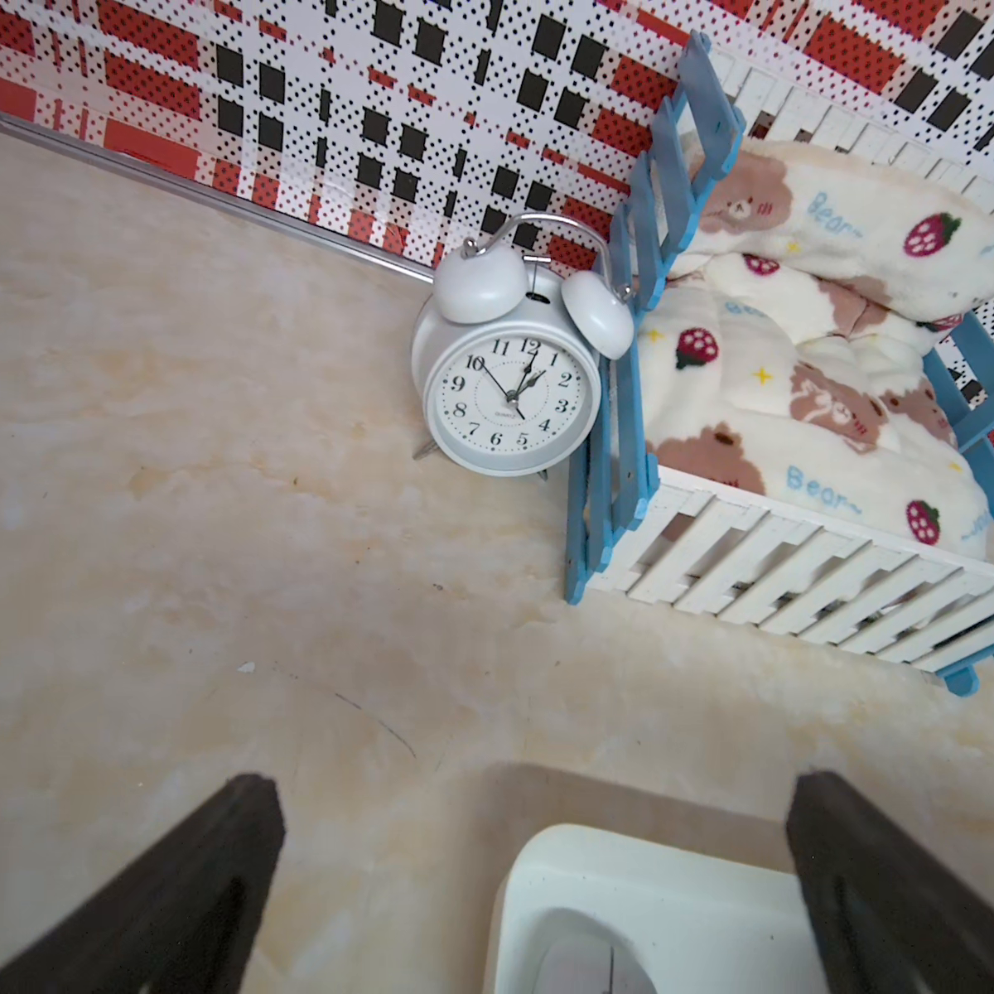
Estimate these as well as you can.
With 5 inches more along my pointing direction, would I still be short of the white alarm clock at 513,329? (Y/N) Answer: Y
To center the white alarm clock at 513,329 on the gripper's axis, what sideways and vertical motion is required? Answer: Slide 0.3 inches to the left and 1.1 inches up.
